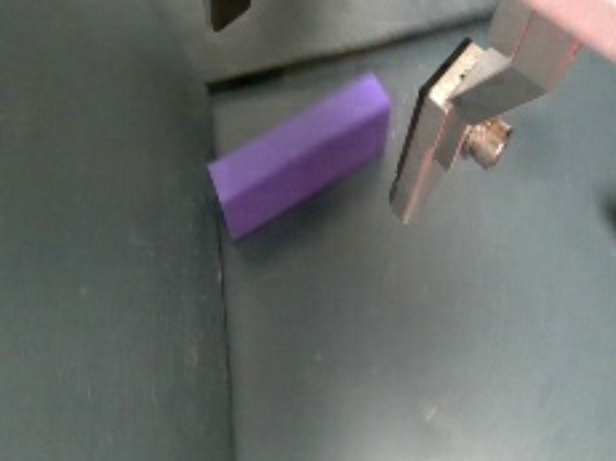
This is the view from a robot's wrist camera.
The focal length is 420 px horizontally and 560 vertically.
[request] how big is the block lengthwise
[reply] 9.7cm
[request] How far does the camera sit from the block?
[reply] 21.3cm
